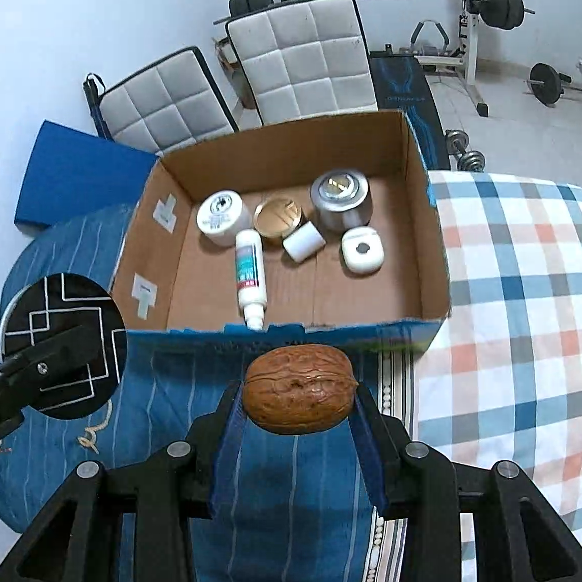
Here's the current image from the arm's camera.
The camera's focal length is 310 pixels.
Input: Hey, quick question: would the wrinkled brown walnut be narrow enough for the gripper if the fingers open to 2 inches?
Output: Yes.
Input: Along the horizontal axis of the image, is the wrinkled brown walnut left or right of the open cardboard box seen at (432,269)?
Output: left
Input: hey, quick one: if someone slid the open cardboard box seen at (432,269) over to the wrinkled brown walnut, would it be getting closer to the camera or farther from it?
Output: closer
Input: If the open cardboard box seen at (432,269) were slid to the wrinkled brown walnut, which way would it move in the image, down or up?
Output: down
